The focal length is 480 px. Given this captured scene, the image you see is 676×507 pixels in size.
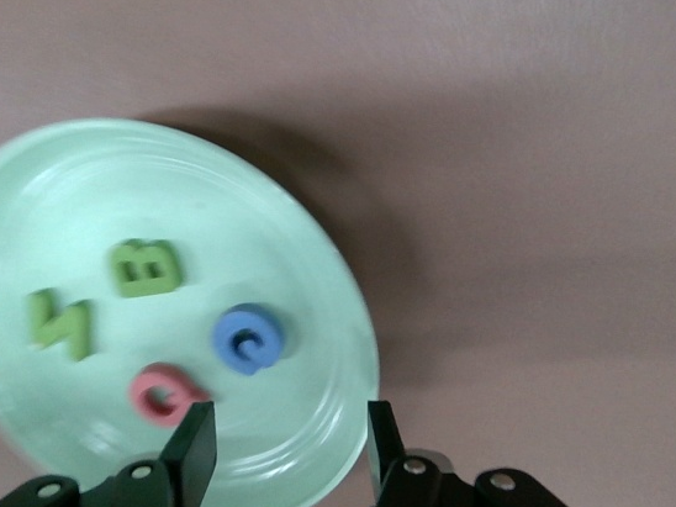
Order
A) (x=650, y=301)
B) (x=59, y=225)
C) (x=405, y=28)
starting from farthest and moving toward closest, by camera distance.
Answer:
(x=59, y=225) > (x=650, y=301) > (x=405, y=28)

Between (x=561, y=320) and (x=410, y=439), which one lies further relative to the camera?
(x=410, y=439)

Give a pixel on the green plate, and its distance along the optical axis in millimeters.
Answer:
[158, 310], 219 millimeters

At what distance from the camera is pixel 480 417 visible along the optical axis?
0.215 m

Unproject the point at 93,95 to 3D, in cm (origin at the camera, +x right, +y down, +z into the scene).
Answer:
(-10.0, -6.5, 19.0)

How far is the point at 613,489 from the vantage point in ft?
0.711

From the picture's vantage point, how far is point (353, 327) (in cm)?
18.9

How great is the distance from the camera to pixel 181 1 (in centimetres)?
17.2

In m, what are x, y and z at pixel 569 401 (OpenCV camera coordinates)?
(0.098, 0.063, 0.205)

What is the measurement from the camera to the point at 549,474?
22.0 centimetres

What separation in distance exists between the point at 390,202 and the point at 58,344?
7.04 inches

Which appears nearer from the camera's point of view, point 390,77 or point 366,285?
point 390,77

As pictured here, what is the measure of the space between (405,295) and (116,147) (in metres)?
0.131

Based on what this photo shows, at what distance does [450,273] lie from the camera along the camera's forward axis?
0.193 metres

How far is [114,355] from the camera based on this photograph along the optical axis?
0.759 feet

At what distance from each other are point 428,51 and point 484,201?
5.8 centimetres

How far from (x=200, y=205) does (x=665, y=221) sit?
176mm

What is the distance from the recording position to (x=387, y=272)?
19.7 cm
